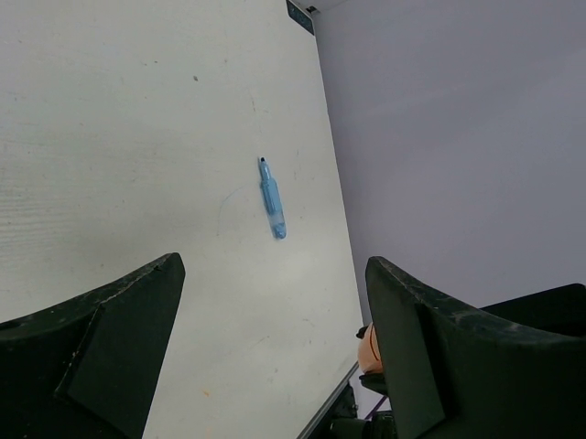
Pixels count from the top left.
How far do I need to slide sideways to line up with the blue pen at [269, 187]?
About 0.8 in to the left, I think.
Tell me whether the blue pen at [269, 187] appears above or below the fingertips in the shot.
In the shot, the blue pen at [269, 187] is above the fingertips.
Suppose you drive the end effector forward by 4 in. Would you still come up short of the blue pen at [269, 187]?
yes
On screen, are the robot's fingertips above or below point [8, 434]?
In the image, the robot's fingertips are above point [8, 434].
